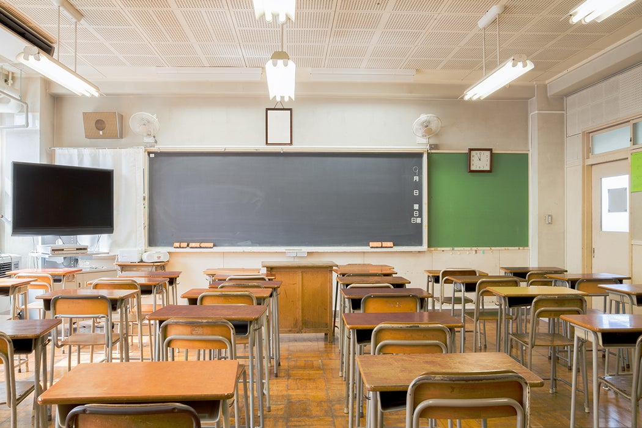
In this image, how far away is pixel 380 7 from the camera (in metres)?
4.09

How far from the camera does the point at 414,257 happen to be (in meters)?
6.21

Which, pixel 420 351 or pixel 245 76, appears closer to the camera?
pixel 420 351

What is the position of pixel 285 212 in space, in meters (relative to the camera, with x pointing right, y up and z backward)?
(-0.52, 0.02, -6.11)

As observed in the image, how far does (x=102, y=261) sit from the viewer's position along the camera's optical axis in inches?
238

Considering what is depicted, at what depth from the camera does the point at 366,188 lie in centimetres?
618

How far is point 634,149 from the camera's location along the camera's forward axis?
4.88 meters

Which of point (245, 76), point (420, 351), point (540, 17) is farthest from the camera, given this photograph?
point (245, 76)

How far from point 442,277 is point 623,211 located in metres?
2.45

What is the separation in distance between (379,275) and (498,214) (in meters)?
2.92

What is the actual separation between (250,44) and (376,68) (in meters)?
1.79

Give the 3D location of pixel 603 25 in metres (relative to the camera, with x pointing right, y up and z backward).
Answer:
(2.94, 1.96, -4.41)

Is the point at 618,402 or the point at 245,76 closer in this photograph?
the point at 618,402

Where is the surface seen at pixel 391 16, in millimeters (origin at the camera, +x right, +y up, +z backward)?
(707, 1996, -4273)

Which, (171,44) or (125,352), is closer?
(125,352)

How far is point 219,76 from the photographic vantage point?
5.91 metres

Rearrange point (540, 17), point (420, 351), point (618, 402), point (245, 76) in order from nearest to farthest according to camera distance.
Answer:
point (420, 351), point (618, 402), point (540, 17), point (245, 76)

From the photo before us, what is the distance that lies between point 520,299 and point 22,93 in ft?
21.5

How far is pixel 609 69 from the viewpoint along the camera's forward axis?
5020 mm

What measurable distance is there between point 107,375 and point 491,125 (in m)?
6.11

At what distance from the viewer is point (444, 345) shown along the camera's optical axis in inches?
80.4

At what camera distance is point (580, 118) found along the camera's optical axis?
5.80 m

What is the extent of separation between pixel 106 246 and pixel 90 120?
1808 mm
